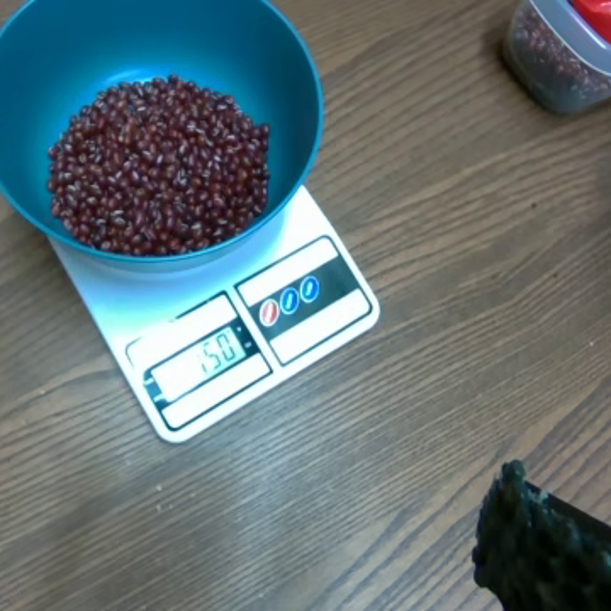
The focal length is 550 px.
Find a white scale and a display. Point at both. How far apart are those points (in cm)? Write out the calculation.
White scale: pixel (218, 328), depth ≈ 32.1 cm
Display: pixel (202, 362), depth ≈ 31.7 cm
Gap in the image plane ≈ 2.1 cm
Depth gap = 32.1 - 31.7 = 0.4 cm
Distance = √(gap in the image plane² + depth gap²) = √(2.1² + 0.4²) = 2.1 cm
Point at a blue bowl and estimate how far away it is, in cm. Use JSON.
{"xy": [75, 48], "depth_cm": 31.1}
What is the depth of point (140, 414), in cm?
32.3
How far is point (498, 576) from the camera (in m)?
0.094
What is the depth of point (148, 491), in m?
0.311
